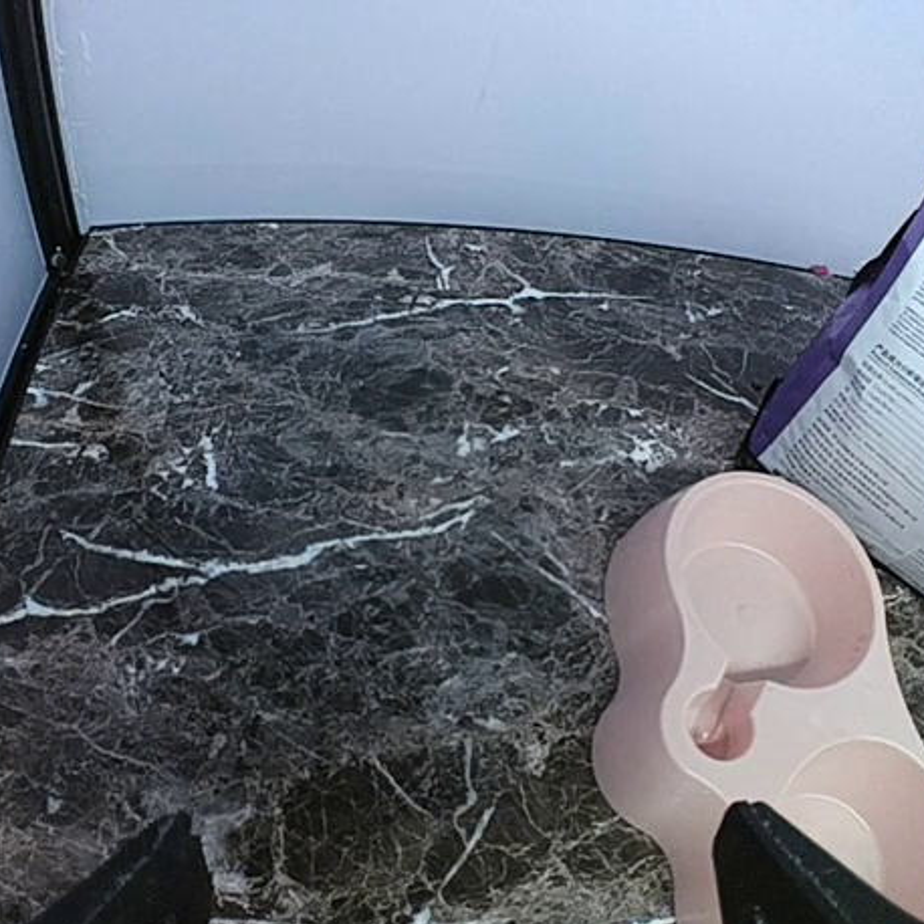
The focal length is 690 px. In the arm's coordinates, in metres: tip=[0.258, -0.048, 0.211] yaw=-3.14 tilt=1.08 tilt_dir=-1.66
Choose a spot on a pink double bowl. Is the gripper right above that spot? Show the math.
Pink double bowl: at (759, 695)
Going straight down, the gripper lands at: (379, 911)
Error right in the picture ≈ 0.164 m
Error up in the picture ≈ 0.084 m
Picture right, in the arm's axes = (cos(yaw), sin(yaw)) = (cos(-3.14), sin(-3.14)) = (-1.000, -0.002)
Picture up, in the arm's axes = (-sin(yaw), cos(yaw)) = (0.002, -1.000)
Move = error right × picture right + error up × picture up = 0.164 × (-1.000, -0.002) + 0.084 × (0.002, -1.000) = (-0.164, -0.084) m
Goal = tip + move = (0.258, -0.048) + (-0.164, -0.084) = (0.094, -0.132) m
Distance to move = √((-0.164)² + (-0.084)²) = 0.184 m
Lined up (within 0.02 m)? 0.184 ≥ 0.02, so no
